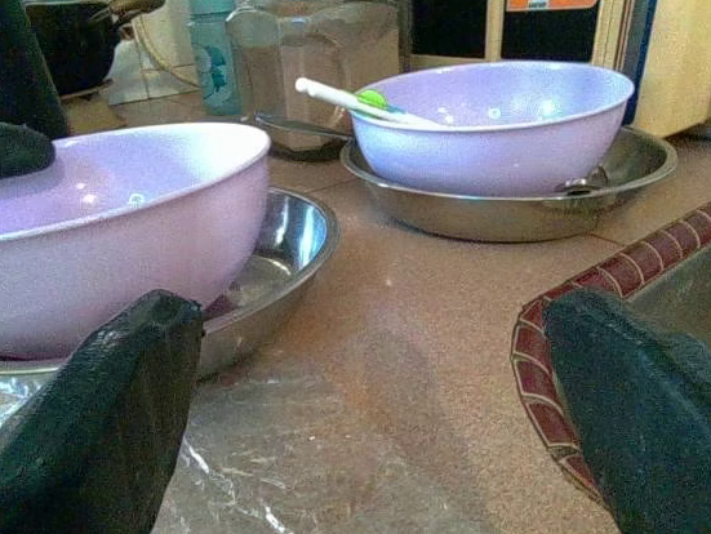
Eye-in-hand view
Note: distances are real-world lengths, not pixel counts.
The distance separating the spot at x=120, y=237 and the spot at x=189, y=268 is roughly 25 millimetres.
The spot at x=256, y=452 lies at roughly 149 millimetres from the camera.
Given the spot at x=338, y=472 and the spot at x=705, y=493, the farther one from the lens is the spot at x=338, y=472.
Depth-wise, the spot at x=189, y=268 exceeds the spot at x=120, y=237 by 21 millimetres.
